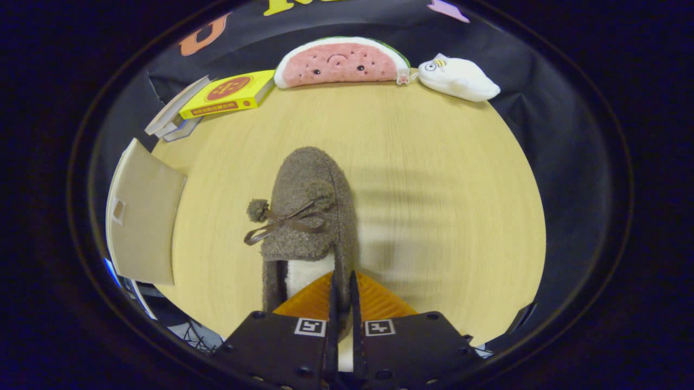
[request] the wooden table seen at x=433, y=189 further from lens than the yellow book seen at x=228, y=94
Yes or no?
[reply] no
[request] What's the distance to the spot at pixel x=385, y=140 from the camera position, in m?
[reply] 0.243 metres from the camera.
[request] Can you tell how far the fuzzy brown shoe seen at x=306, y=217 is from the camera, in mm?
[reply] About 131 millimetres from the camera.
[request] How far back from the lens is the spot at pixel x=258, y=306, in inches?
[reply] Looks like 5.6 inches.
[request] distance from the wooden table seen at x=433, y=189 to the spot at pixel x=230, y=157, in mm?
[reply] They're about 323 millimetres apart.
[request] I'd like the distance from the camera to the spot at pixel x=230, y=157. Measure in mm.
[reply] The camera is 241 millimetres from the spot at pixel x=230, y=157.
